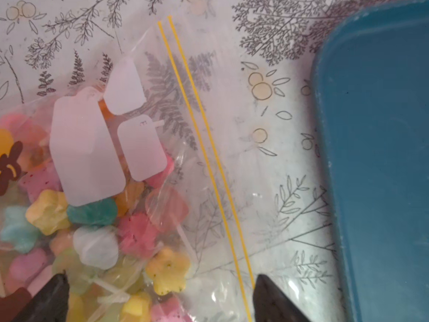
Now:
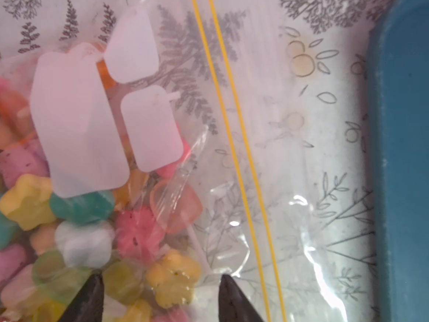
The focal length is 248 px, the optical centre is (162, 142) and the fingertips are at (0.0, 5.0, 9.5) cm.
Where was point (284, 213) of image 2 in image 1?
[257, 211]
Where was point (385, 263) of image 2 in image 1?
[340, 247]
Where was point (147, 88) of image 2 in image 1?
[138, 117]
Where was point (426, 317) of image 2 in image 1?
[382, 293]
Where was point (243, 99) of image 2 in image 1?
[216, 120]
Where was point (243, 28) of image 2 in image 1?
[212, 65]
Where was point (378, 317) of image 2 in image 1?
[343, 296]
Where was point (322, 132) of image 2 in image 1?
[283, 143]
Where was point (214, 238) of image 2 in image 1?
[201, 236]
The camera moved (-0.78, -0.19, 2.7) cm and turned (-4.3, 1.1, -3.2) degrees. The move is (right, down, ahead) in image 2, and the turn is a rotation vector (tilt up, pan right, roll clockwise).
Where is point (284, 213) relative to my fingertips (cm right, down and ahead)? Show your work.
Match in image 1: (257, 211)
Lens distortion: small
With the camera's turn undone = (257, 211) rotated by (4.3, -1.1, 3.2) degrees = (247, 196)
Disparity in x = 247 - 284 = -37 px
Pixels from centre = 247 - 162 = 85 px
Depth = (focal length * move right - pixels from centre * move ahead) / disparity = (248 * (-0.78) - 85 * 2.7) / (-37) = (-193.44 - 229.5) / (-37) = -422.94 / (-37) = 11.4 cm
Right of the camera: about 5.6 cm
Down from the camera: about 3.1 cm
From the fingertips = (right, down, depth) - fingertips = (5.6, 3.1, 11.4) - (0.0, 5.0, 9.5) = (5.6, -1.9, 1.9) cm
Between the fingers? no
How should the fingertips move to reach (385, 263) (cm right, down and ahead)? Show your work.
Match in image 1: (340, 247)
Lens distortion: small
With the camera's turn undone = (340, 247) rotated by (4.3, -1.1, 3.2) degrees = (323, 234)
Disparity in x = 323 - 385 = -62 px
Pixels from centre = 323 - 162 = 161 px
Depth = (focal length * move right - pixels from centre * move ahead) / disparity = (248 * (-0.78) - 161 * 2.7) / (-62) = (-193.44 - 434.7) / (-62) = -628.14 / (-62) = 10.1 cm
Right of the camera: about 9.1 cm
Down from the camera: about 4.6 cm
From the fingertips = (right, down, depth) - fingertips = (9.1, 4.6, 10.1) - (0.0, 5.0, 9.5) = (9.1, -0.4, 0.6) cm
Between the fingers? no
